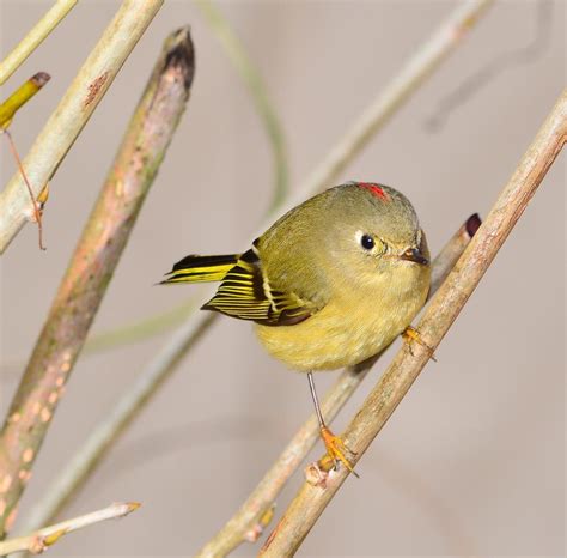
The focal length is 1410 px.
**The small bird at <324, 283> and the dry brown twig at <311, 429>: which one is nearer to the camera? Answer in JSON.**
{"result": "dry brown twig"}

